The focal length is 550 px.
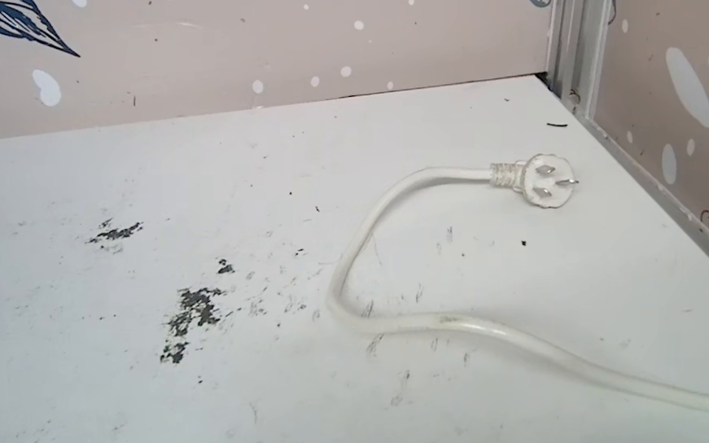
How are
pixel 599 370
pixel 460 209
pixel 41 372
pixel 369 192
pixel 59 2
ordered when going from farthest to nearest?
1. pixel 59 2
2. pixel 369 192
3. pixel 460 209
4. pixel 41 372
5. pixel 599 370

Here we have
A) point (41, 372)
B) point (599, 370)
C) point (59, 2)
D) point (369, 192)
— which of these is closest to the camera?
point (599, 370)

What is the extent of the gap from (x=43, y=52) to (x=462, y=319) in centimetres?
39.3

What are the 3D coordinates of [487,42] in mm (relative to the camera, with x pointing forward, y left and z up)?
(499, -129, 159)

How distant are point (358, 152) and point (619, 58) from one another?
0.809 ft

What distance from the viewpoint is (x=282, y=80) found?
0.50 meters

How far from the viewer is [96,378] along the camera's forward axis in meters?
0.27

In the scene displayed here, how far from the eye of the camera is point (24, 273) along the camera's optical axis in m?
0.33

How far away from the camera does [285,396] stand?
25.2 cm

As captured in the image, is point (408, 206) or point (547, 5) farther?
point (547, 5)

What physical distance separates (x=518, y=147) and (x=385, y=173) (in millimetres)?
102

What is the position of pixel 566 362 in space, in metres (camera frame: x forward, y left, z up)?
(0.246, -0.099, -0.060)

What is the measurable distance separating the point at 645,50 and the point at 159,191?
0.38m

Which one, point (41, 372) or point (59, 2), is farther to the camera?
point (59, 2)

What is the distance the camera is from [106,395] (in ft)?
0.86

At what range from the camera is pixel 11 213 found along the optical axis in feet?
1.24

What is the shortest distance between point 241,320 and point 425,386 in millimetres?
99

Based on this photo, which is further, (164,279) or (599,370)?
(164,279)

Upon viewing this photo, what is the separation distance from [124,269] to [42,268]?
0.153 ft

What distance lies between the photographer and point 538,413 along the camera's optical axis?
0.757 feet

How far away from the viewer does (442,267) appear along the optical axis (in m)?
0.30

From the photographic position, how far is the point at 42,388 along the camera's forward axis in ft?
0.89

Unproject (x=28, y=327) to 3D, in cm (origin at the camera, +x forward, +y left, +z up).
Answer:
(29.9, 15.9, -4.8)
